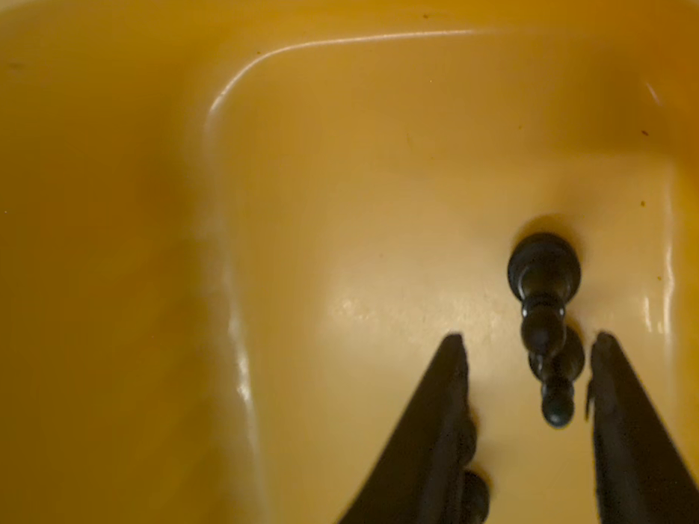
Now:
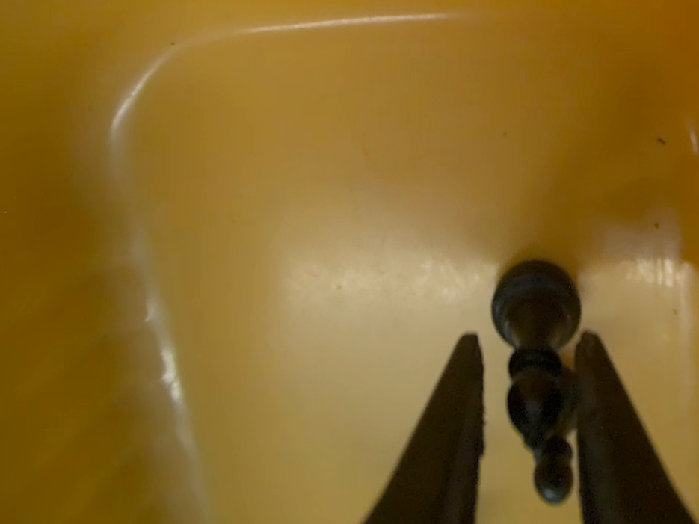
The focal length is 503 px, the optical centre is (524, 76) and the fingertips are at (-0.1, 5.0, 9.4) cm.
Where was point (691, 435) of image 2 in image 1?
[674, 387]
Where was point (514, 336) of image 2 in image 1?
[524, 290]
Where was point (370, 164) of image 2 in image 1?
[411, 152]
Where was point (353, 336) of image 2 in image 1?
[391, 297]
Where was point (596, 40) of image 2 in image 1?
[591, 51]
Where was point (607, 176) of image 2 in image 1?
[601, 161]
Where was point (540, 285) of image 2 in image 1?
[547, 250]
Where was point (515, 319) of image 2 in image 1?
[525, 275]
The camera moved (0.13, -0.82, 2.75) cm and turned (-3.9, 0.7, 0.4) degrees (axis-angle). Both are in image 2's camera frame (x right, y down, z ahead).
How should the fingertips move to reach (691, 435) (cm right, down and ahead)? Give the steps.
In image 1: (674, 387)
Lens distortion: small
Without the rotation = (674, 387) rotated by (3.9, -0.7, -0.4) degrees = (664, 340)
Shift in y = 340 - 435 = -95 px
Pixels from centre = 340 - 76 = 264 px
Depth = (focal length * move down - pixels from centre * move ahead) / shift = (503 * (-0.82) - 264 * 2.75) / (-95) = (-412.46 - 726) / (-95) = -1138.46 / (-95) = 12.0 cm
Right of the camera: about 4.0 cm
Down from the camera: about 8.1 cm
Offset = (right, down, depth) - fingertips = (4.0, 8.1, 12.0) - (-0.1, 5.0, 9.4) = (4.1, 3.1, 2.6) cm
If I closed now, would that point be between the fingertips? no
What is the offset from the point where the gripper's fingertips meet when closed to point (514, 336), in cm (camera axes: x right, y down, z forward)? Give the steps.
In image 1: (524, 290)
Lens distortion: small
Without the rotation = (524, 290) rotated by (3.9, -0.7, -0.4) degrees = (519, 251)
Shift in y = 251 - 336 = -85 px
Pixels from centre = 251 - 76 = 175 px
Depth = (focal length * move down - pixels from centre * move ahead) / shift = (503 * (-0.82) - 175 * 2.75) / (-85) = (-412.46 - 481.25) / (-85) = -893.71 / (-85) = 10.5 cm
Right of the camera: about -0.2 cm
Down from the camera: about 5.1 cm
Offset = (right, down, depth) - fingertips = (-0.2, 5.1, 10.5) - (-0.1, 5.0, 9.4) = (-0.1, 0.1, 1.1) cm
If I closed now, would that point be between the fingertips? maybe
